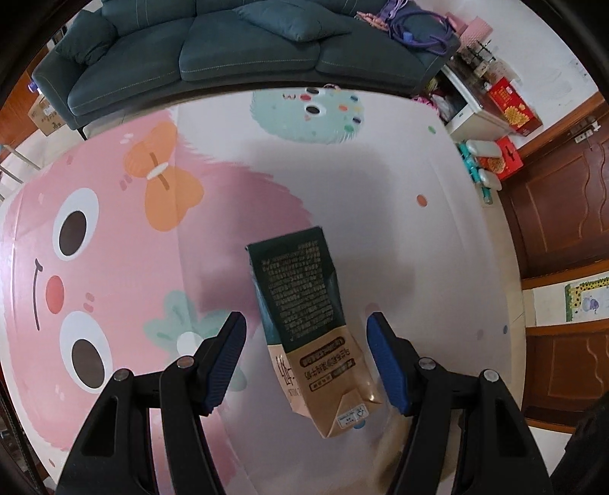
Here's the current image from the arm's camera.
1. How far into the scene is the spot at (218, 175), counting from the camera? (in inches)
6 inches
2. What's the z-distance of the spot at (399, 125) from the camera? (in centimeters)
21 centimeters
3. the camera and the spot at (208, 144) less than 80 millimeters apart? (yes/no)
no
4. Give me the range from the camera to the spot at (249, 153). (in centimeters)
17 centimeters
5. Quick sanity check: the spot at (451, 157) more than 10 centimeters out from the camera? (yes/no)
yes
